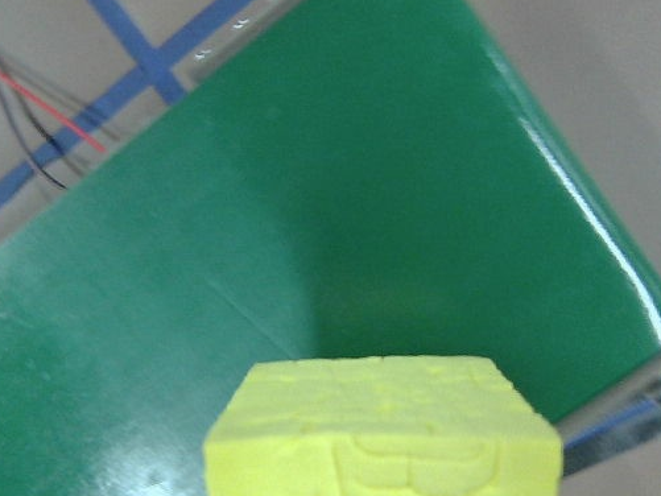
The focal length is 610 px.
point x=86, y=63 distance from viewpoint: 26.1 centimeters.
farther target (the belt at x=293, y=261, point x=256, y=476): The belt at x=293, y=261.
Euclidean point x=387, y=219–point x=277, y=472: 9.8 centimeters.
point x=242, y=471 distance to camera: 10.8 centimeters.
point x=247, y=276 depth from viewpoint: 19.2 centimeters.
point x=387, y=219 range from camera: 18.8 centimeters.
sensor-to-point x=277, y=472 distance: 10.7 centimeters.
